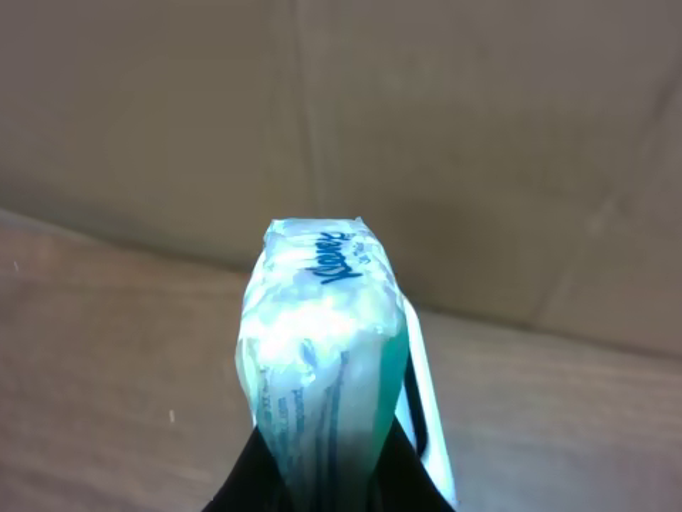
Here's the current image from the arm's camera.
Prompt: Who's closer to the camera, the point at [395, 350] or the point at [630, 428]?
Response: The point at [395, 350]

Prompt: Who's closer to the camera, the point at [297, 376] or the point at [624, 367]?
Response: The point at [297, 376]

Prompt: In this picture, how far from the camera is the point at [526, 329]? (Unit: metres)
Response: 0.314 meters

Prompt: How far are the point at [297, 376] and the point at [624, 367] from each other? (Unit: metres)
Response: 0.301 meters

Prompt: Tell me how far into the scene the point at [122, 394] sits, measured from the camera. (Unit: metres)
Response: 0.308 meters

